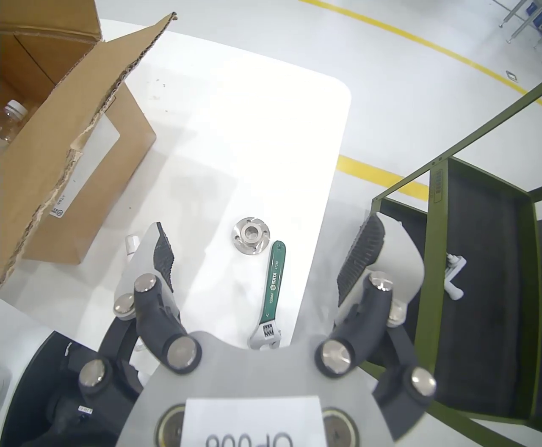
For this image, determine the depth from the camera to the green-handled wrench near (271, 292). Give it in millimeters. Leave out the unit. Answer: 276
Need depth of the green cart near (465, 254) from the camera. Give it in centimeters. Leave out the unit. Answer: 53.1
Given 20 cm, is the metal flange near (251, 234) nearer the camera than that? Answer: No.
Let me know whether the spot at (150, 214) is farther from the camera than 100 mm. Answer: Yes.
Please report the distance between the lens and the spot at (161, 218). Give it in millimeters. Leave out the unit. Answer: 308
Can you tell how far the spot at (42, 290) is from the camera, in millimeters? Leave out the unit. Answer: 266
